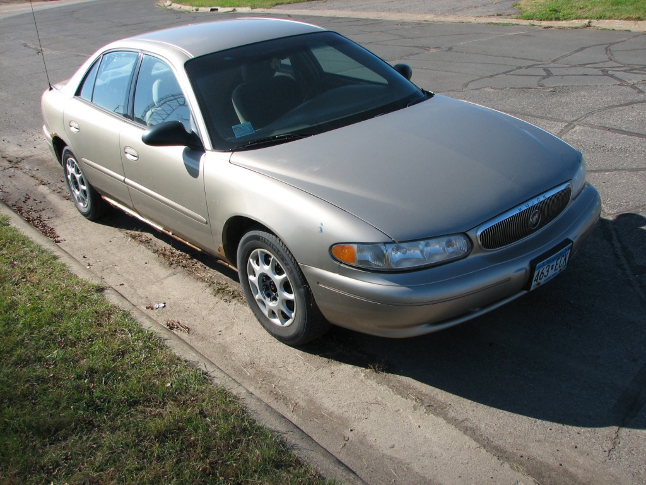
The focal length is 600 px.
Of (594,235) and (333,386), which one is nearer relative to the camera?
(333,386)

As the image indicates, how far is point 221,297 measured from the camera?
13.8 feet

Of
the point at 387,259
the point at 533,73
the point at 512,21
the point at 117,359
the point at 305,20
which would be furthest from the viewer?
the point at 305,20

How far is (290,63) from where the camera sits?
414 cm

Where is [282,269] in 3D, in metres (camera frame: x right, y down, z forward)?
(-0.22, 0.15, 3.34)

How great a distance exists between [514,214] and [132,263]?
3116 mm

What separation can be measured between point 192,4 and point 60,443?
940 inches

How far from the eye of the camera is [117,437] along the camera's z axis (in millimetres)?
2807

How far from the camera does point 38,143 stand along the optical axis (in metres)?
8.20

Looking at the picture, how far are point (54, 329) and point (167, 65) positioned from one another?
1.86m

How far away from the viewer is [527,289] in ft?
10.1

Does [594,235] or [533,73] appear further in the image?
[533,73]

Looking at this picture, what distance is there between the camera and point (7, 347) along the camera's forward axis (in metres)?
3.51

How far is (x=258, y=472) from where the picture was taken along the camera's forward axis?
2.58 metres

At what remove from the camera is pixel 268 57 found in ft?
13.4

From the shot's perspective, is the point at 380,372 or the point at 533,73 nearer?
the point at 380,372

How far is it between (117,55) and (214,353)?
2637 mm

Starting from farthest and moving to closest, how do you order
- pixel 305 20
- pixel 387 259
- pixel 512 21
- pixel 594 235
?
pixel 305 20, pixel 512 21, pixel 594 235, pixel 387 259

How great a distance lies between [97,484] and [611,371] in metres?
2.53

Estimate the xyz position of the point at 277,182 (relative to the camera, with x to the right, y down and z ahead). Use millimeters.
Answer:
(-245, -324, 3252)

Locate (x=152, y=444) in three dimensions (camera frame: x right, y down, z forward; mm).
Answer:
(-786, 932, 2766)

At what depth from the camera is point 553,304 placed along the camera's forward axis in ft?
12.0

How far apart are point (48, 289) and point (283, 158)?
6.65 ft
